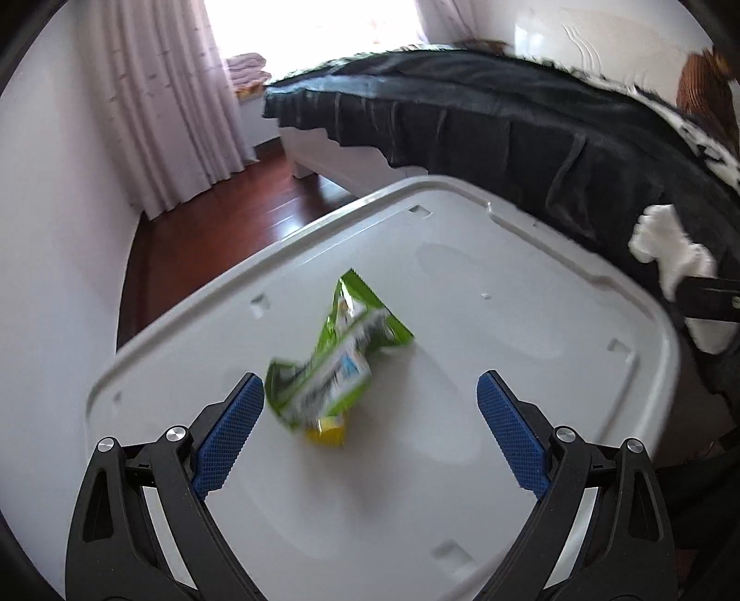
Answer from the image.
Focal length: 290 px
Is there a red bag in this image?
No
Find the green wrapper. Give the pixel, then the depth in mm.
337,370, 186 mm
For the spot at 445,236 and the spot at 438,77, which is farther from the camera? Reply in plain English.
The spot at 438,77, I'd say.
Locate the white lid with one point.
462,485
Is the spot at 499,494 at a shallower depth than the spot at 391,113?
Yes
